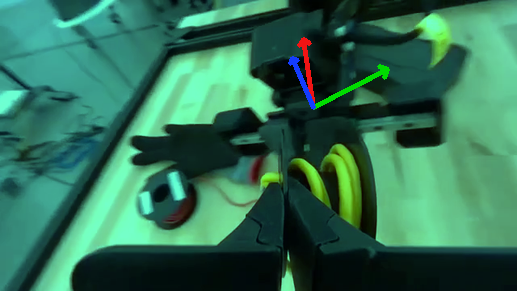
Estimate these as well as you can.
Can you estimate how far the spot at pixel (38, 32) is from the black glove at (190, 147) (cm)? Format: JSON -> {"result_cm": 431.4}
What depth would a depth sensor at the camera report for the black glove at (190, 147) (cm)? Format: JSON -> {"result_cm": 37.3}
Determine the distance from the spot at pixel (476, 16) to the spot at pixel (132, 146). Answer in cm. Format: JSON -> {"result_cm": 55.9}
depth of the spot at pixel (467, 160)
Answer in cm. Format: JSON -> {"result_cm": 26.8}
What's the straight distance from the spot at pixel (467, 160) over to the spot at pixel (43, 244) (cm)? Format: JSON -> {"result_cm": 52.3}
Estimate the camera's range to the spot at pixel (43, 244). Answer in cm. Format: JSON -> {"result_cm": 34.6}
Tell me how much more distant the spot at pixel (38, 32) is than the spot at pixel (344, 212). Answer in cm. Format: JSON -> {"result_cm": 322.6}
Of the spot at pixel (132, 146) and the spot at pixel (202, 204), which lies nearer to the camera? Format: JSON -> {"result": "spot at pixel (202, 204)"}
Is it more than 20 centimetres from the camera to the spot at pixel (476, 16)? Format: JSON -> {"result": true}
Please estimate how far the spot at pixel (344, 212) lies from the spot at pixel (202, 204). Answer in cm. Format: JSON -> {"result_cm": 24.9}
